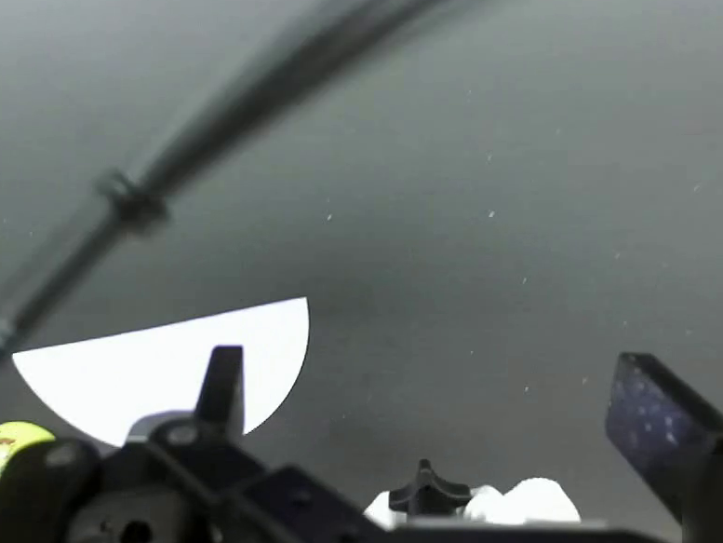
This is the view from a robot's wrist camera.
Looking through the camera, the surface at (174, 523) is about 111 mm away.
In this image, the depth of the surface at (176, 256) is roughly 536 mm.
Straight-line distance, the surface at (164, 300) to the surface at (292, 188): 142 mm.
